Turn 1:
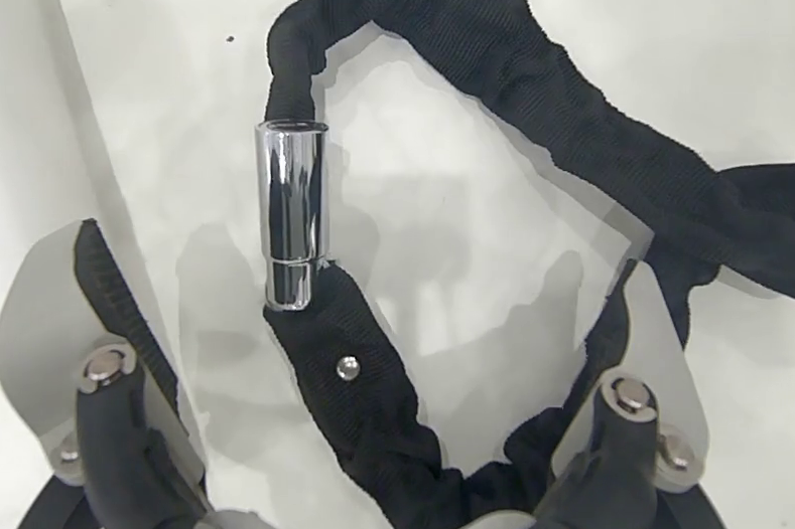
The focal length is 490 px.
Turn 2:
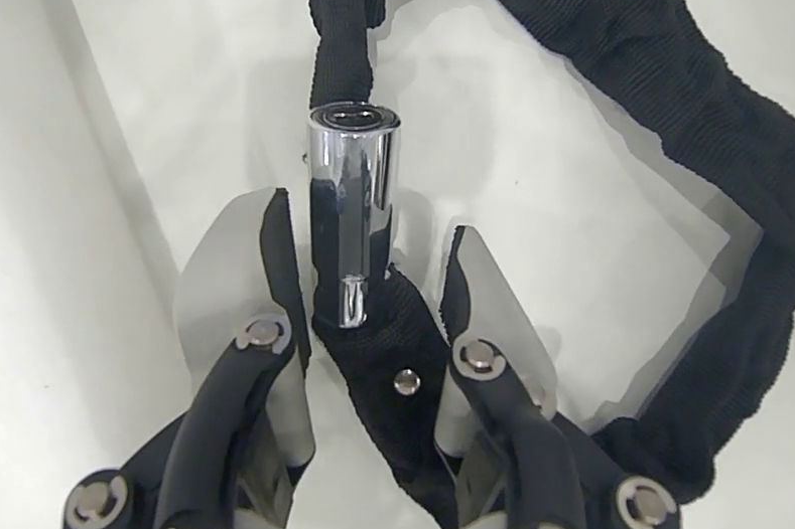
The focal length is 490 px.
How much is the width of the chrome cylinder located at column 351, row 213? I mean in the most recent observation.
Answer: 1.7 cm.
